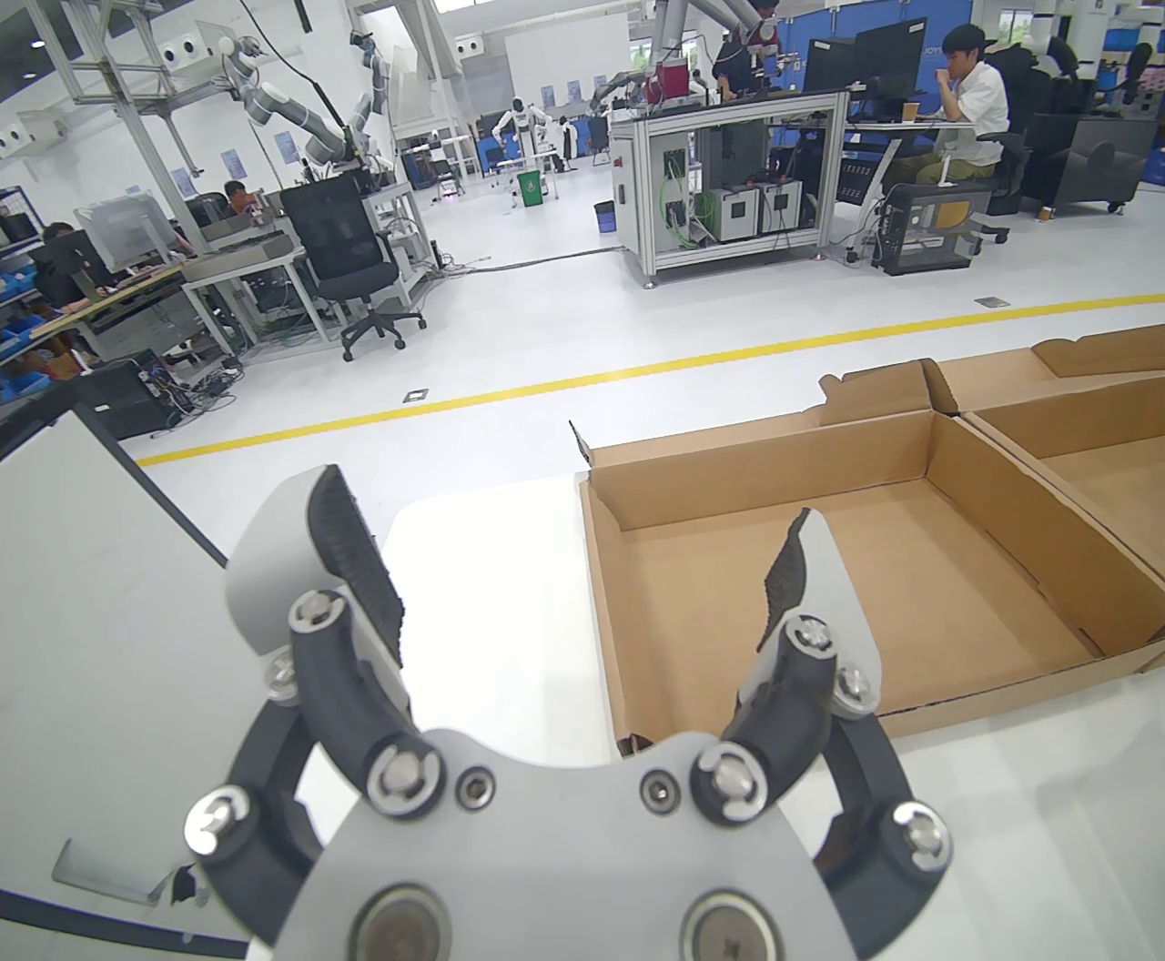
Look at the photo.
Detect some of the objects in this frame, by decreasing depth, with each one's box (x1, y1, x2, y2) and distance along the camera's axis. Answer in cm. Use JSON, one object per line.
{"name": "green trash bin", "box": [518, 170, 543, 207], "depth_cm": 546.9}
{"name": "blue trash bin", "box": [593, 200, 617, 234], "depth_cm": 394.6}
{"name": "black office chair", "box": [282, 174, 427, 361], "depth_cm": 278.4}
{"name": "black computer tower", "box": [70, 351, 181, 440], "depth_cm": 253.2}
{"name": "black computer monitor", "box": [803, 37, 857, 92], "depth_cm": 247.6}
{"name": "black computer tower", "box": [874, 182, 992, 276], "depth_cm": 238.1}
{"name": "white desk", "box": [846, 117, 974, 252], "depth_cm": 237.6}
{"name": "metal frame workbench", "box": [610, 90, 850, 287], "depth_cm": 235.1}
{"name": "black computer monitor", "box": [854, 17, 927, 100], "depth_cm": 211.9}
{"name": "open cardboard box", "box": [580, 363, 1165, 750], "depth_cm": 29.7}

